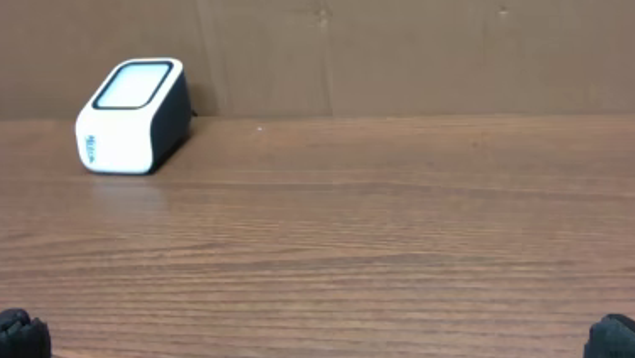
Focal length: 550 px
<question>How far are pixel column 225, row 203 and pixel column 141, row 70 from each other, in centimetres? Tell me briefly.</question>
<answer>Estimated: 21.1 centimetres.</answer>
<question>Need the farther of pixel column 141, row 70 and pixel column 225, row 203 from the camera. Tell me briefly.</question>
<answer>Probably pixel column 141, row 70.</answer>
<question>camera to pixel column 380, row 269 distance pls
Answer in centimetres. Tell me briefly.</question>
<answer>39.9 centimetres from the camera.</answer>
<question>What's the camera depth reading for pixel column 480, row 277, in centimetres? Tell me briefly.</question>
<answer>Close to 38.0 centimetres.</answer>
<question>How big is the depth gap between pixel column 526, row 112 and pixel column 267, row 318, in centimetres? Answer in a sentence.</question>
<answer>Depth difference is 22.6 centimetres.</answer>
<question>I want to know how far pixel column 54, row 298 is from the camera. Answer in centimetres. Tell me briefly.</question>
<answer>Roughly 41.5 centimetres.</answer>
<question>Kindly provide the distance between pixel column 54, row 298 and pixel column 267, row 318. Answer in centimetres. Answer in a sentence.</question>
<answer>I'd say 16.8 centimetres.</answer>
